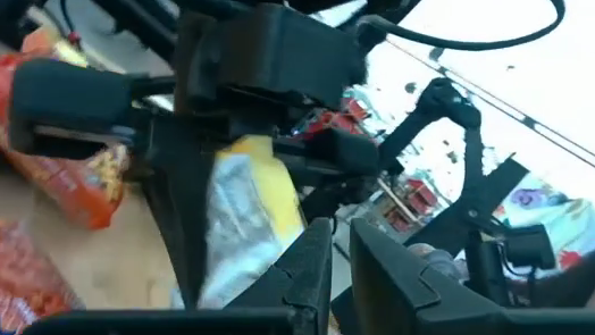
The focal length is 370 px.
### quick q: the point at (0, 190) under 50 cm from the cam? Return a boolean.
true

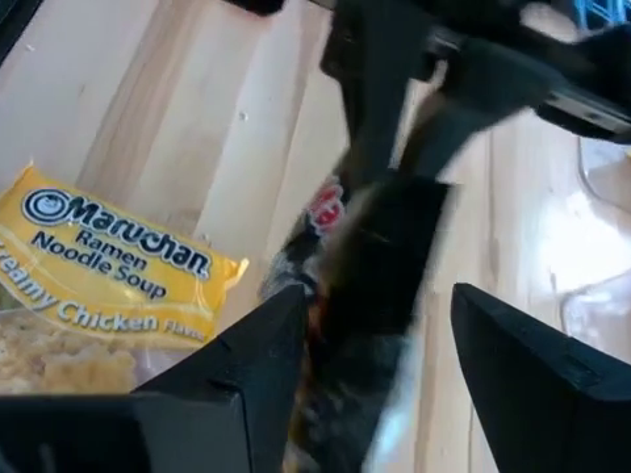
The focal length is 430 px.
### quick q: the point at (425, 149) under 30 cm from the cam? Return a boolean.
true

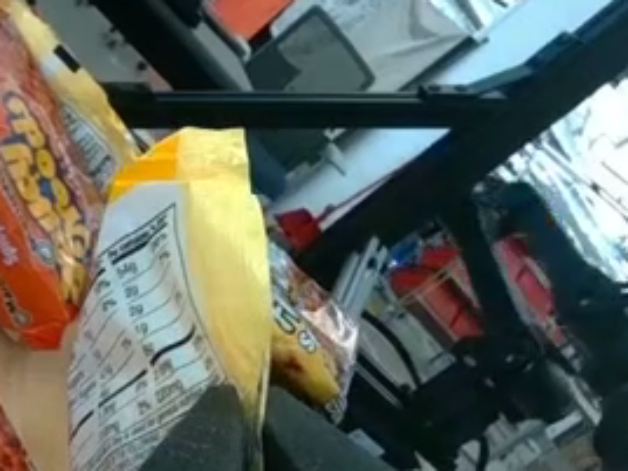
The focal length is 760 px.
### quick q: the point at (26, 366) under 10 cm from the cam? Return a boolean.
false

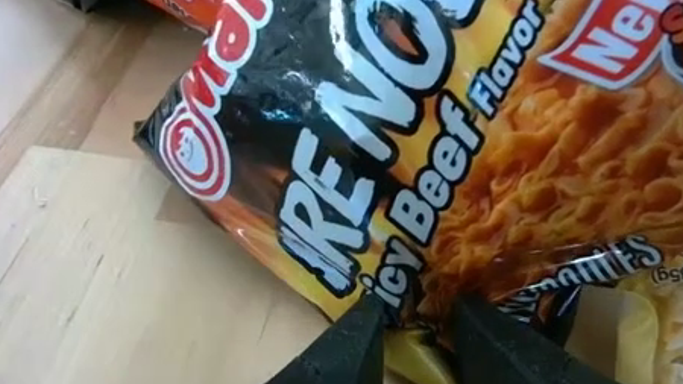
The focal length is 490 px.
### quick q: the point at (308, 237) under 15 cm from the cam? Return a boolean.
true

